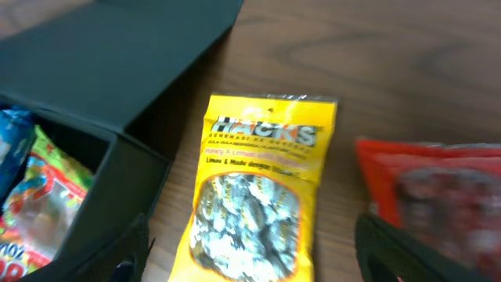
**Relative to the crinkly yellow packet near x=247, y=238, tell me if the red snack packet near x=434, y=181 is right or left in the image.**
Right.

**To get to the red snack packet near x=434, y=181, does the crinkly yellow packet near x=247, y=238 need to travel up or down in the frame?**
Up.

**If the gripper moves 4 cm forward, will its fingertips overshoot the crinkly yellow packet near x=247, y=238? (yes/no)**
No.

